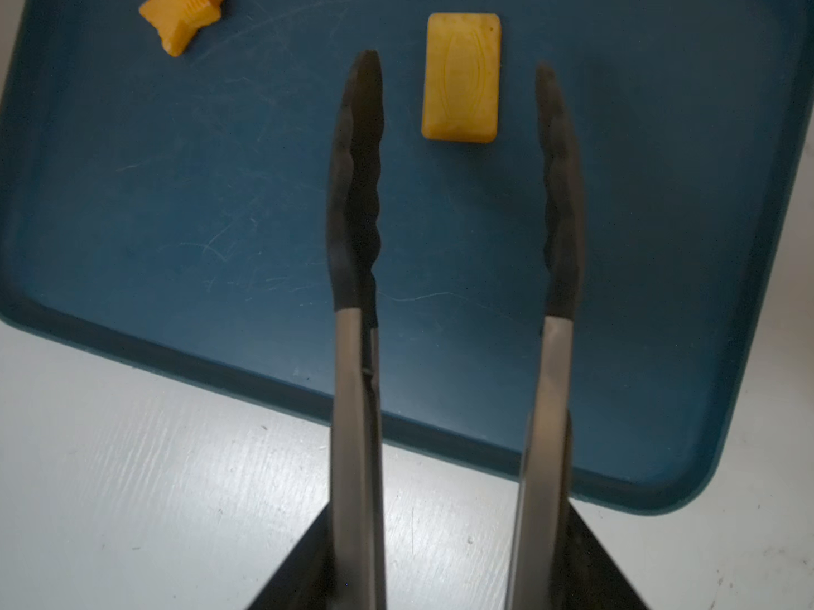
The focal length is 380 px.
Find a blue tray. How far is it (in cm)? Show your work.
Location: (148, 248)
Edge pixels: (11, 68), (773, 256)
Size in pixels = √((773 − 11)² + (256 − 68)²) = 785 px
True size ≈ 39.8 cm
Depth = focal length × true size ÷ size in pixels = 380 × 39.8 ÷ 785 = 19.3 cm
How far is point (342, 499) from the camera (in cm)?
8.2
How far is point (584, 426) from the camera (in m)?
0.19
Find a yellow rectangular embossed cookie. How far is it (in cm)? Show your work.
Location: (460, 115)
Edge pixels: (425, 75), (498, 78)
Size in pixels = √((498 − 425)² + (78 − 75)²) = 73 px
True size ≈ 3.6 cm
Depth = focal length × true size ÷ size in pixels = 380 × 3.6 ÷ 73 = 18.7 cm
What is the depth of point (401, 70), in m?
0.19
